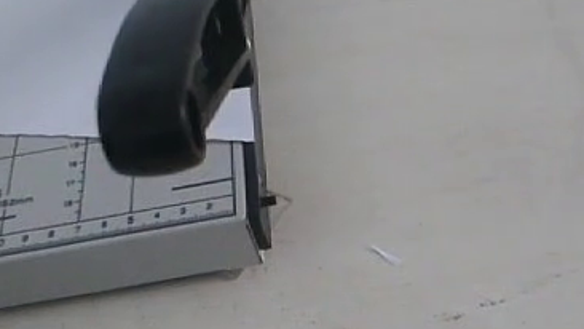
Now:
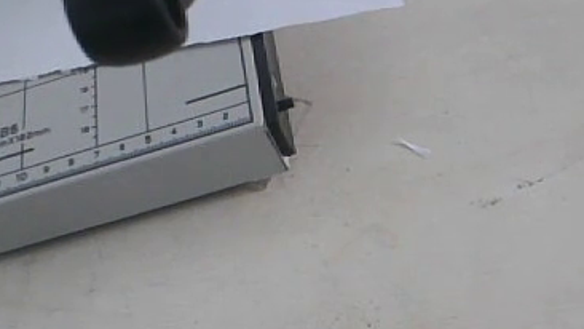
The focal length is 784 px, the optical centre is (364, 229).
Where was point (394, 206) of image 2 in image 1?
[362, 310]
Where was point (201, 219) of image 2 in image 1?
[171, 302]
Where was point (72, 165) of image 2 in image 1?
[52, 237]
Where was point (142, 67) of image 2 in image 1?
hidden
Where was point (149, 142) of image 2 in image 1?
[131, 223]
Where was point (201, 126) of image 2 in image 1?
[185, 214]
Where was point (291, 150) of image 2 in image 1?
[267, 245]
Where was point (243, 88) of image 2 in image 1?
[229, 181]
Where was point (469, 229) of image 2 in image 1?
out of view
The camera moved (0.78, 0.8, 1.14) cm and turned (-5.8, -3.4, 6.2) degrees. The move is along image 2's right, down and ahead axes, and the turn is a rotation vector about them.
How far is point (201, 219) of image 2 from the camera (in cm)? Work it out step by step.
In image 1: (171, 302)
Lens distortion: small
With the camera's turn undone = (171, 302) rotated by (5.8, 3.4, -6.2) degrees = (225, 240)
Shift in x = 225 - 201 = 24 px
Pixels from centre = 225 - 364 = -139 px
Depth = (focal length * move right - pixels from centre * move ahead) / shift = (784 * 0.78 - (-139) * 1.14) / 24 = (611.52 - (-158.46)) / 24 = 769.98 / 24 = 32.1 cm
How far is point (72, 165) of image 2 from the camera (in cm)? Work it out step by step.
In image 1: (52, 237)
Lens distortion: small
With the camera's turn undone = (52, 237) rotated by (5.8, 3.4, -6.2) degrees = (102, 189)
Shift in x = 102 - 72 = 30 px
Pixels from centre = 102 - 364 = -262 px
Depth = (focal length * move right - pixels from centre * move ahead) / shift = (784 * 0.78 - (-262) * 1.14) / 30 = (611.52 - (-298.68)) / 30 = 910.2 / 30 = 30.3 cm
